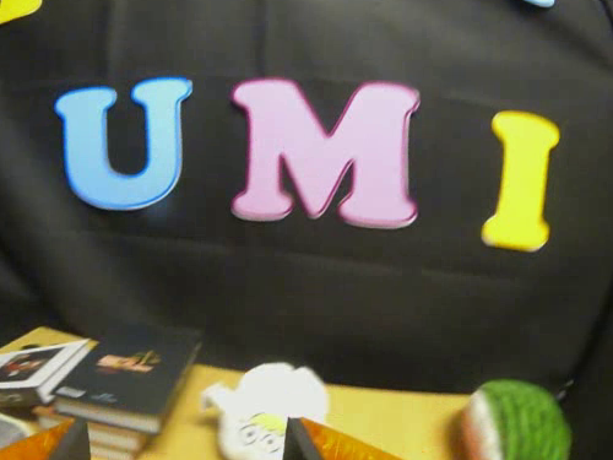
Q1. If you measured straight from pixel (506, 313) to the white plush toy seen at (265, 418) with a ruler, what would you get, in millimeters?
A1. roughly 606 mm

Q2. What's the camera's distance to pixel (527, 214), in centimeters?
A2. roughly 76.8 cm

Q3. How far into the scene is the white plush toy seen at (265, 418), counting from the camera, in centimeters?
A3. roughly 47.6 cm

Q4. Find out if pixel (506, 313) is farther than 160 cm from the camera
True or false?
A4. false

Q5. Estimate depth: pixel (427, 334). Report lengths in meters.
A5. roughly 0.818 m

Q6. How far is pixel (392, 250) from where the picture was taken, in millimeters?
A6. roughly 796 mm

